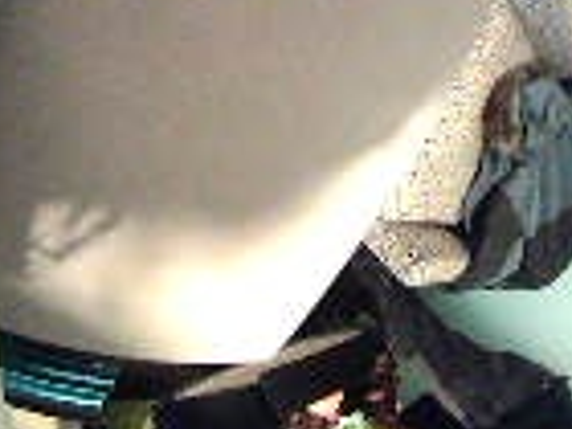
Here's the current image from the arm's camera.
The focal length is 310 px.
- Depth reading at the surface at (255, 345) in centimetres? Tell me briefly.
- Roughly 20.4 cm.
- Depth estimate for the surface at (218, 361), please. [centimetres] Answer in a sentence.
- It's roughly 20.0 cm from the lens.
- So how far away from us is the surface at (279, 292) in this picture in centimetres? Answer in a sentence.
- It's about 17.9 cm away.
- Calculate the distance from the surface at (67, 46) to the surface at (218, 361). [centimetres] Tell me briefly.
- Around 19.3 cm.
- Which of the surface at (459, 304) and the surface at (165, 104) is the camera farther from? Answer in a sentence.
- It's the surface at (459, 304).
- camera to the surface at (67, 46) distance pls
[centimetres] Answer in a sentence.
- The surface at (67, 46) sits about 7.2 cm away.
- From this vantage point, how far off is the surface at (198, 361) in centimetres? Tell me briefly.
- Close to 19.3 cm.
